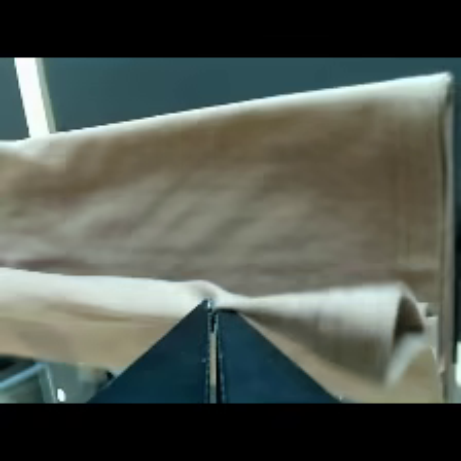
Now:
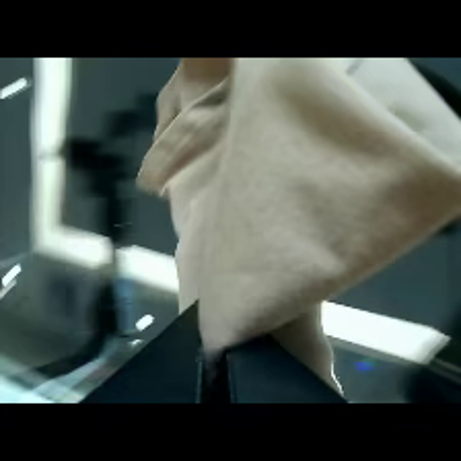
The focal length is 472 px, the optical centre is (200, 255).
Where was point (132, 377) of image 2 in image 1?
on the gripper
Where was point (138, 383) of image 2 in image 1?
on the gripper
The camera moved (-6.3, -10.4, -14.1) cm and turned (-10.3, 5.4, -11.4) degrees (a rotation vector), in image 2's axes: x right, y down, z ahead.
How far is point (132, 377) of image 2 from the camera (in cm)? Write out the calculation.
Same point in image 1: it moves with the camera, so can't triangulate
Estimated depth ≈ 10.8 cm
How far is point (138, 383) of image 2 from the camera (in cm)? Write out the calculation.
Same point in image 1: it moves with the camera, so can't triangulate
Estimated depth ≈ 10.5 cm
